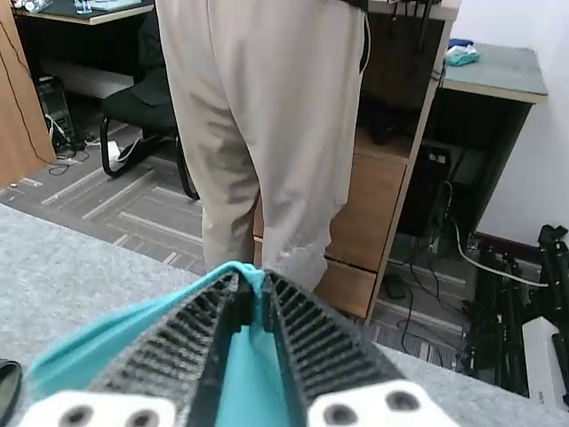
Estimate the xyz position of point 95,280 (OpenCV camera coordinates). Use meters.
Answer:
(-0.219, 0.086, 0.484)

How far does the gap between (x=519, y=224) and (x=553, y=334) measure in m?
0.441

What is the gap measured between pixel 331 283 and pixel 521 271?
66.3 cm

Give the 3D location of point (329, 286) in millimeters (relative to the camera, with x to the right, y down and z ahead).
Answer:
(148, 234, 1199)

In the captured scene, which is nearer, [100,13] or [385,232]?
[385,232]

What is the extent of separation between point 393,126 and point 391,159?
0.154m

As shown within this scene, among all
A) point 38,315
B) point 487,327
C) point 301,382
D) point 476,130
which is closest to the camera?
point 301,382

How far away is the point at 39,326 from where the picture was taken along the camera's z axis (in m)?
0.432

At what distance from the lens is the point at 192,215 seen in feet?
5.261

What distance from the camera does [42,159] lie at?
186.7 cm

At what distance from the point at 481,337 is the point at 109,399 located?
1.252m

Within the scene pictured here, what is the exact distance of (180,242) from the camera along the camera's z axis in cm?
148.0

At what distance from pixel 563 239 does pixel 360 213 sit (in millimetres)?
711

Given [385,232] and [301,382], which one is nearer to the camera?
[301,382]

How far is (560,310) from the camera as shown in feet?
3.422

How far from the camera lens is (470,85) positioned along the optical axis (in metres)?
0.979

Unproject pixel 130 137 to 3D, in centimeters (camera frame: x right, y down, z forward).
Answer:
(-75.6, -35.8, 205.5)

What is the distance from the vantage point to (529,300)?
1168 mm

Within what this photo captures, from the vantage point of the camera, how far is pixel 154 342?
0.092 m

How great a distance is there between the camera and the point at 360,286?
1148mm

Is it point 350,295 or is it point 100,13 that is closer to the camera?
point 350,295

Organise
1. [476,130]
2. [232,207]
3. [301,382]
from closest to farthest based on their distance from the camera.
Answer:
[301,382], [232,207], [476,130]

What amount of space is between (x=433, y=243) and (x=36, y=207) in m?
1.551
